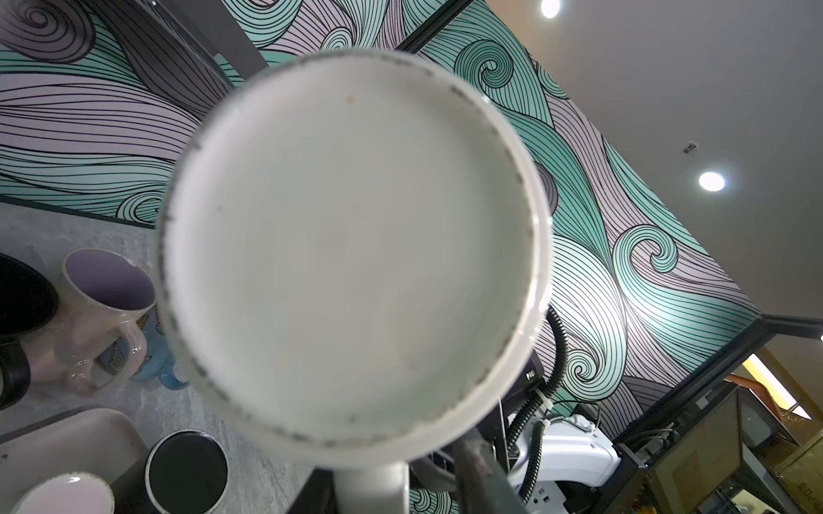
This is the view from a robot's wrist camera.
Query: Cropping slivers off the image's lower edge, which object is lost sooner, the black mug @ (178, 480) or the handle @ (78, 379)?
(A) the black mug
(B) the handle
Result: (A)
Query: To slide the cream mug @ (104, 288) away from the centre of the photo, which side of it should you push on, left or right?
(A) right
(B) left
Result: (A)
Query: Which direction, right or left, would you tug the cream mug @ (104, 288) to get it farther from the middle of the image?
(A) left
(B) right
Result: (A)
Query: To put the black mug @ (178, 480) at the image centre by turning the camera, should the camera turn right or left?
(A) right
(B) left
Result: (B)
Query: A person stands in front of the camera, facing it. Which of their hands, right or left, is nearer to the handle @ (78, 379)?
(A) left
(B) right
Result: (B)
Query: If the handle @ (78, 379) were reflected across the gripper in the camera view, which side of the gripper would it end up on, right or left?
(A) right
(B) left
Result: (A)
